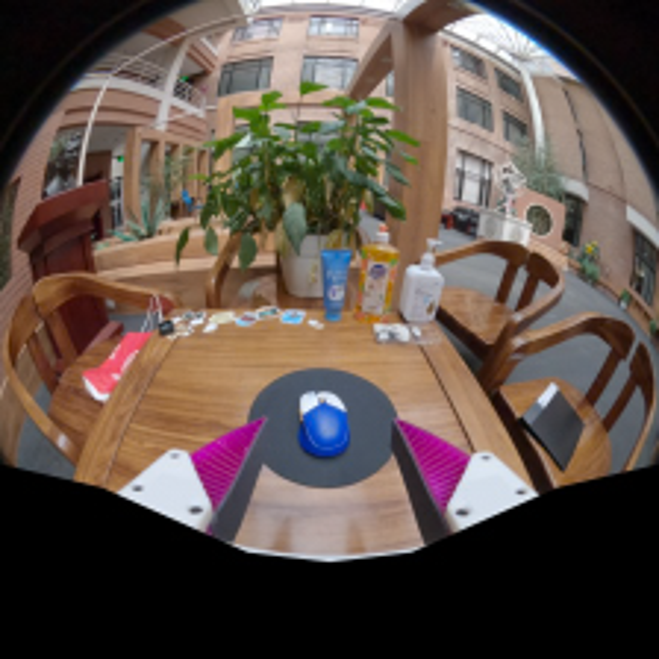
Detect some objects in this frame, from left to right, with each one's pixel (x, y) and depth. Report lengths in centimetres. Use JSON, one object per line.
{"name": "small colourful sticker", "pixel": [248, 319], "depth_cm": 56.9}
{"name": "small colourful sticker", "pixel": [292, 316], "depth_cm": 59.1}
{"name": "blue squeeze tube", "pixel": [333, 263], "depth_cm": 51.7}
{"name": "round black mouse pad", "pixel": [372, 413], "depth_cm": 36.0}
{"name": "orange dish soap bottle", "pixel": [378, 269], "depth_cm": 52.0}
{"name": "white pump bottle", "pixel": [422, 286], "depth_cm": 54.5}
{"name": "wooden chair", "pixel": [481, 322], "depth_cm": 96.8}

